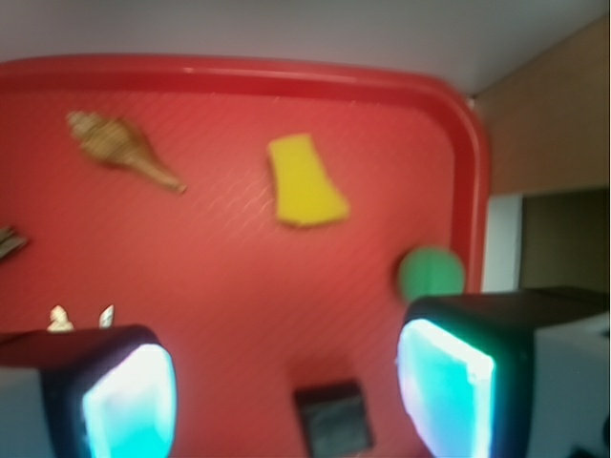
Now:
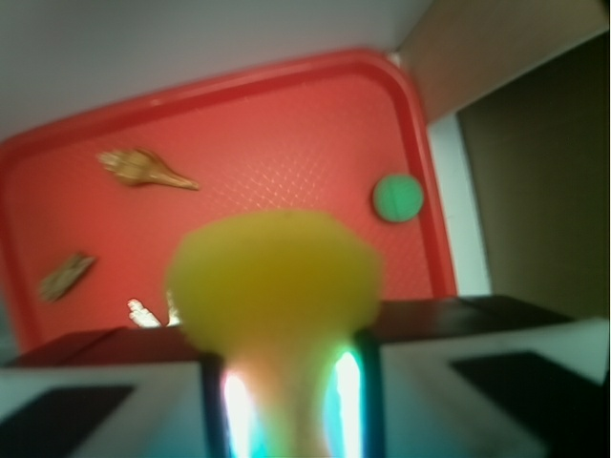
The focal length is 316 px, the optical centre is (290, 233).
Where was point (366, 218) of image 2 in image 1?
[382, 289]
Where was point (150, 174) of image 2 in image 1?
[126, 155]
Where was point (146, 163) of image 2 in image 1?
[125, 141]
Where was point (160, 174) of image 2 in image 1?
[140, 159]
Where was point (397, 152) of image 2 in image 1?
[443, 219]
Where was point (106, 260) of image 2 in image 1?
[40, 248]
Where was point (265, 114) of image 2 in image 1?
[295, 125]
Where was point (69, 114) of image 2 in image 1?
[52, 53]
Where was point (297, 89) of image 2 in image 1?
[343, 106]
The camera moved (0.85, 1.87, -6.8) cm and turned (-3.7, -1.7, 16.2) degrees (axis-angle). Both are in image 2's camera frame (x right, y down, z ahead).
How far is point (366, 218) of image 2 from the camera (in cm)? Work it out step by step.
In image 1: (382, 289)
Lens distortion: small
Corrected for the turn = (382, 289) rotated by (3.7, 1.7, -16.2) degrees = (401, 240)
Disparity in x = 401 - 366 = 35 px
Pixels from centre = 401 - 290 = 111 px
Depth = (focal length × move right - pixels from centre × move ahead) / disparity = (316 × 0.85 - 111 × (-6.8)) / 35 = (268.6 - (-754.8)) / 35 = 1023.4 / 35 = 29.2 cm
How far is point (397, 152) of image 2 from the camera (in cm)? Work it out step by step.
In image 1: (443, 219)
Lens distortion: small
Corrected for the turn = (443, 219) rotated by (3.7, 1.7, -16.2) degrees = (443, 154)
Disparity in x = 443 - 397 = 46 px
Pixels from centre = 443 - 290 = 153 px
Depth = (focal length × move right - pixels from centre × move ahead) / disparity = (316 × 0.85 - 153 × (-6.8)) / 46 = (268.6 - (-1040.4)) / 46 = 1309 / 46 = 28.5 cm
